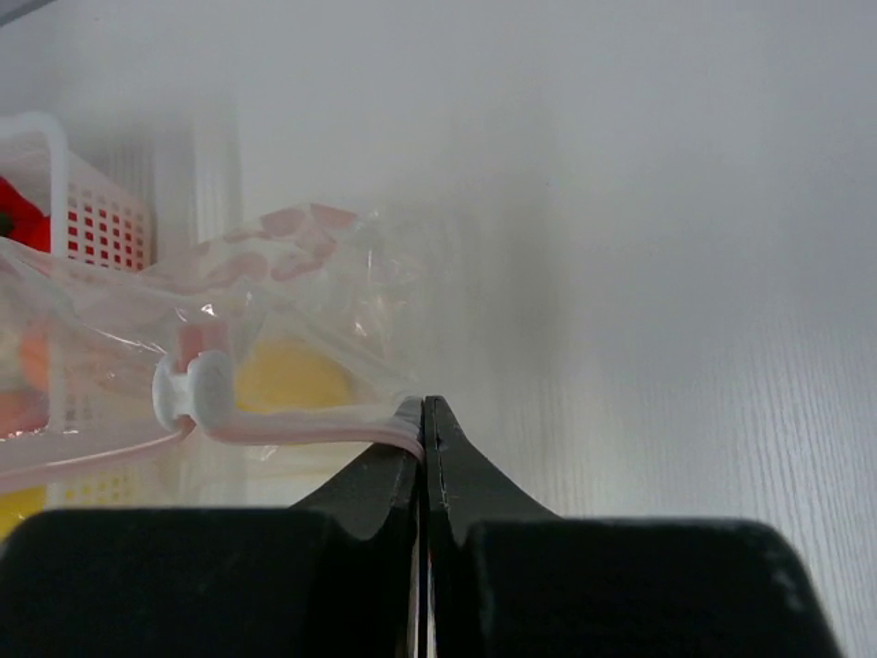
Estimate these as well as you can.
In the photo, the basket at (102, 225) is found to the left of the gripper.
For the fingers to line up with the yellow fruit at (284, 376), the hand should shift 98 millimeters left.
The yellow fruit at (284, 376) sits 357 millimeters from the camera.
